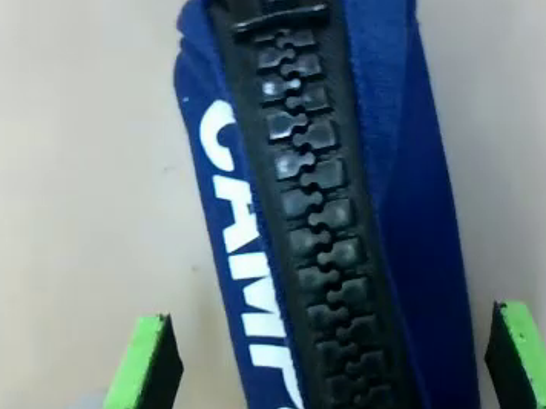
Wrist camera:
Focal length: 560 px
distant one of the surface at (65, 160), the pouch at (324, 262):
surface at (65, 160)
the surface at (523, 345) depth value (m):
0.111
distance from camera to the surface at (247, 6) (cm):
12.3
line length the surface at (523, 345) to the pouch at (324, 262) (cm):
4.8
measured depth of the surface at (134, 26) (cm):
19.6
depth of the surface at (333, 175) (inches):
4.7
